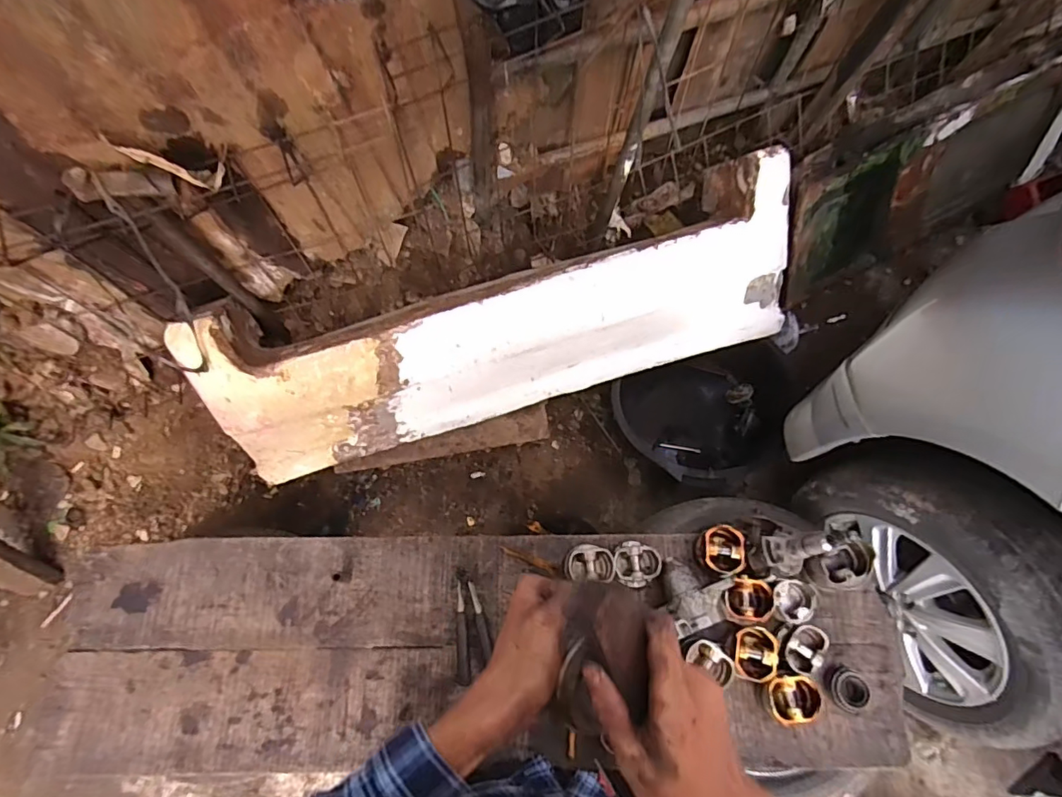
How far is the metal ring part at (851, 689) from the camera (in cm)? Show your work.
Opposite edges: (832, 670), (864, 708)
Real span ≈ 7.4 cm
Span in pixels = √((864 - 832)² + (708 - 670)²) = 50 px
Focal length ≈ 520 px
Distance = focal length × real span / span in pixels = 520 × 7.4 / 50 = 77.0 cm
